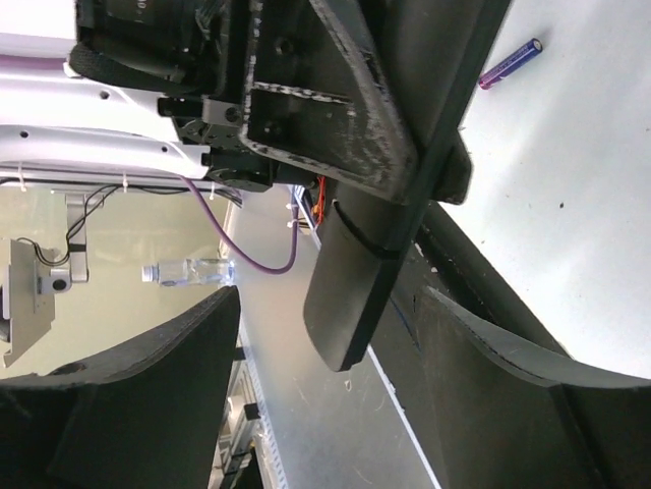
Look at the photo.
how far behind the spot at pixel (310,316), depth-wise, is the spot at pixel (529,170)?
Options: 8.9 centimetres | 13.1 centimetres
8.9 centimetres
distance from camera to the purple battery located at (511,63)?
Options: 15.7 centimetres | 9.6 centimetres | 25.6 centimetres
25.6 centimetres
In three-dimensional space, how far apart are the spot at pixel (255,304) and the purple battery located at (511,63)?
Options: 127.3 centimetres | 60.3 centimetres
60.3 centimetres
